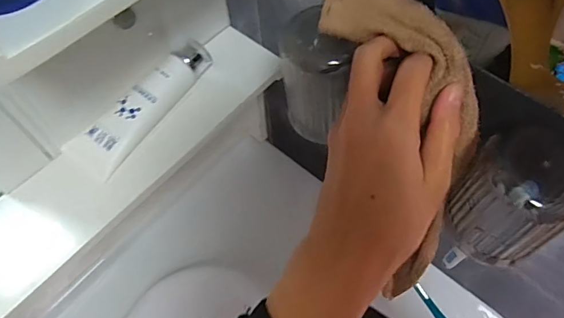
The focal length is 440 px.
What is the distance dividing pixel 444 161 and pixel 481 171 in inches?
2.24

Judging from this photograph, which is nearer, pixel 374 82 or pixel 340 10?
pixel 374 82

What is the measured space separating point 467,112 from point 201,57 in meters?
0.28

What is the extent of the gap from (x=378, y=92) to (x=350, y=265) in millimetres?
100

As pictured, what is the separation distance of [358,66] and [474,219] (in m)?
0.14

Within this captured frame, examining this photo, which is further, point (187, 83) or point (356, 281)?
point (187, 83)

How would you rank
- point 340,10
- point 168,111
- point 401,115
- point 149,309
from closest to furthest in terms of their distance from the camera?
point 401,115 < point 340,10 < point 168,111 < point 149,309

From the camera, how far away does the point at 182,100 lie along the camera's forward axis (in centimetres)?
45.6

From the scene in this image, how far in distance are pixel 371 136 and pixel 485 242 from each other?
13.3 cm

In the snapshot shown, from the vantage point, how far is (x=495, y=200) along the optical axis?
0.29 metres

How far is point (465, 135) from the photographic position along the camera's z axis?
289 mm

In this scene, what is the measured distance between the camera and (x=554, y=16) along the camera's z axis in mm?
212

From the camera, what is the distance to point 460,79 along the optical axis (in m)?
0.26

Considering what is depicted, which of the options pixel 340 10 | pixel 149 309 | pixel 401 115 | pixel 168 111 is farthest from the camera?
pixel 149 309

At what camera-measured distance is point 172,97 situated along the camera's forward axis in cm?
45.0

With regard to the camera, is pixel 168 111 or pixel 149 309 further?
pixel 149 309

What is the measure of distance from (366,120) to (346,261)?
0.259 ft

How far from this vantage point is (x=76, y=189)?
1.542 ft

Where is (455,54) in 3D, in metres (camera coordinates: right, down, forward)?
(0.107, -0.064, 0.259)

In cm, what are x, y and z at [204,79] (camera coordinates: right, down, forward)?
(-8.2, -8.6, 47.3)

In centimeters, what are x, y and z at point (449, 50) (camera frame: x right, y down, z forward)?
(10.3, -6.7, 26.1)

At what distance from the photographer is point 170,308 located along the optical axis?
24.75 inches

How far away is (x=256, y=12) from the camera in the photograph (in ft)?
1.84
